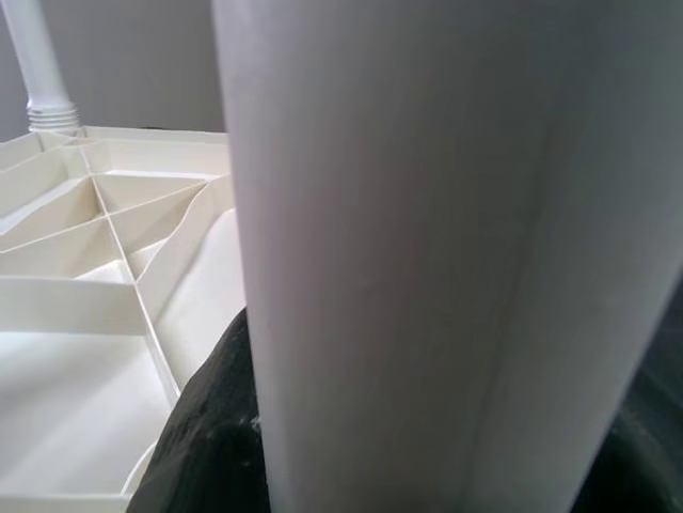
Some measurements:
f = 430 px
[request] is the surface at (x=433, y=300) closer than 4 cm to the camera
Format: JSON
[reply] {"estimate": false}
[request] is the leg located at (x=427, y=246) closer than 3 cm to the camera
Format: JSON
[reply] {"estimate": false}
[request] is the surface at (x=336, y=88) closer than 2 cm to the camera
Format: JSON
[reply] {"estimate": false}
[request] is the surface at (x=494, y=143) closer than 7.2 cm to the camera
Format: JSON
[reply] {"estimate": true}
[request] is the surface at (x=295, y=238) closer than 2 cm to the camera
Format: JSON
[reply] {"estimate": false}
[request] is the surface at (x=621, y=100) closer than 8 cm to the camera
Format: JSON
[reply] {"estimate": true}
